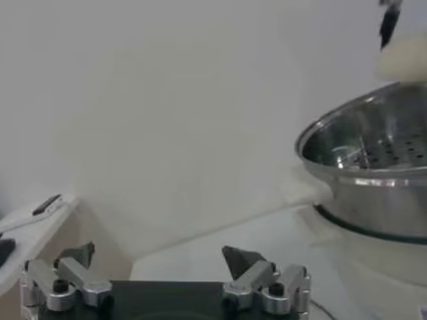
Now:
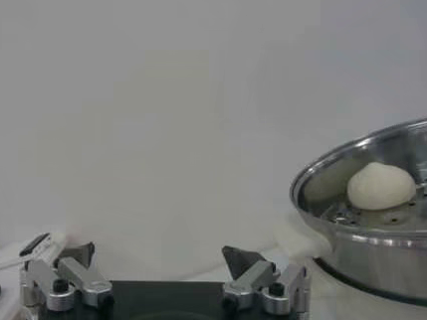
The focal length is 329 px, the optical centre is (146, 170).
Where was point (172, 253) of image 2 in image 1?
[180, 214]
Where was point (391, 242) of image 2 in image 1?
[394, 183]
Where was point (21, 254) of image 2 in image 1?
[34, 213]
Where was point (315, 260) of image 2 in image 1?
[315, 208]
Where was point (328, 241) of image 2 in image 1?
[330, 189]
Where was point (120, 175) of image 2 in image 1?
[129, 137]
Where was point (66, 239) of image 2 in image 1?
[76, 200]
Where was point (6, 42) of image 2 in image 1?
[14, 2]
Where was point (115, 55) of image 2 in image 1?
[123, 13]
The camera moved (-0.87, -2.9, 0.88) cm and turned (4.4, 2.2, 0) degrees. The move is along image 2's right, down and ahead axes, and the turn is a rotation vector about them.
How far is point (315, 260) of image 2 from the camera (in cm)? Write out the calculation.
Same point in image 1: (315, 208)
Lens distortion: small
Without the rotation = (315, 208) rotated by (-4.4, -2.2, 0) degrees = (301, 233)
Disparity in y = 233 - 260 = -27 px
Pixels from centre = 233 - 170 = 63 px
Depth = (focal length · move down - pixels from centre · move ahead) / disparity = (329 · (-2.9) - 63 · 0.88) / (-27) = (-954.1 - 55.44) / (-27) = -1009.54 / (-27) = 37.4 cm
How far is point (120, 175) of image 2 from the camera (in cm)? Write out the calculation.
Same point in image 1: (129, 137)
Lens distortion: small
Without the rotation = (129, 137) rotated by (-4.4, -2.2, 0) degrees = (116, 162)
Disparity in y = 162 - 175 = -13 px
Pixels from centre = 162 - 170 = -8 px
Depth = (focal length · move down - pixels from centre · move ahead) / disparity = (329 · (-2.9) - (-8) · 0.88) / (-13) = (-954.1 - (-7.04)) / (-13) = -947.06 / (-13) = 72.9 cm
